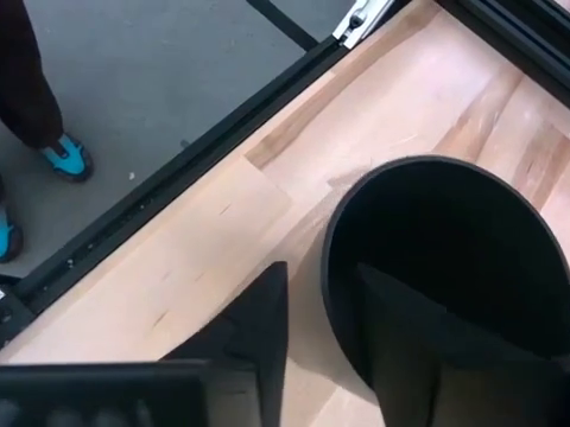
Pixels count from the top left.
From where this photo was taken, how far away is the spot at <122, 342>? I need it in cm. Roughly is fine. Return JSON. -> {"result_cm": 20}
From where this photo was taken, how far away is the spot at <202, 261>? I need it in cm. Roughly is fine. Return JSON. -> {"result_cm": 22}
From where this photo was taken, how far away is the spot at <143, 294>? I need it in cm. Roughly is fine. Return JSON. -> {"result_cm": 21}
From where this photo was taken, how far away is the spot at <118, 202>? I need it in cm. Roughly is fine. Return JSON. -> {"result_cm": 23}
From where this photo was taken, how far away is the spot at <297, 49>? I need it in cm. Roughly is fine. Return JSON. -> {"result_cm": 140}
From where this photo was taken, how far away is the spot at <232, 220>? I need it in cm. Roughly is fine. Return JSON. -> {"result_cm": 24}
